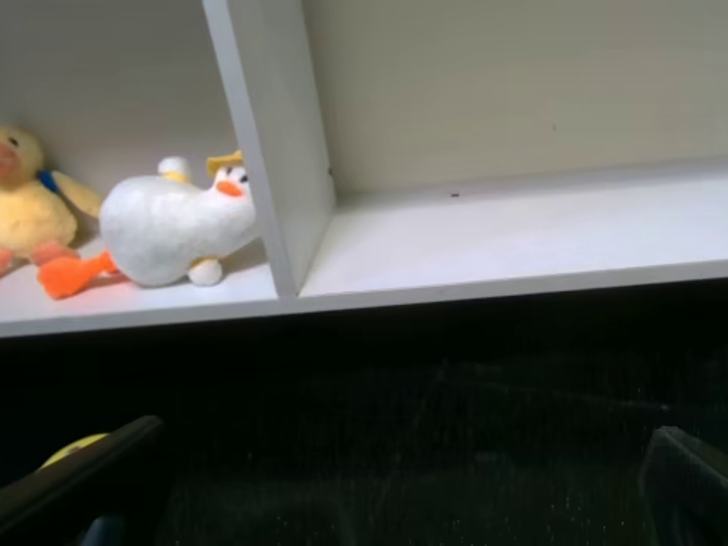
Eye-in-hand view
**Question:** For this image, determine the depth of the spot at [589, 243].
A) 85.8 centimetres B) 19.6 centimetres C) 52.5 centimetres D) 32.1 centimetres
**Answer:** D)

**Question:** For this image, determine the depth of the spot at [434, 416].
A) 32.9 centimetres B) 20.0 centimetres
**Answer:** A)

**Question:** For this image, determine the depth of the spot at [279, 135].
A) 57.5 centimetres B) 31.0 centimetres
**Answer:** B)

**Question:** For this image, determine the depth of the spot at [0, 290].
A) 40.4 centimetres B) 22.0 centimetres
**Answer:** A)

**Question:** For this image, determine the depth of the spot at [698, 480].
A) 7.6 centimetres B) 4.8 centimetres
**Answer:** A)

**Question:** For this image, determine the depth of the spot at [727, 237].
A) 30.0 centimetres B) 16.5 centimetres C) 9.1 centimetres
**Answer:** A)

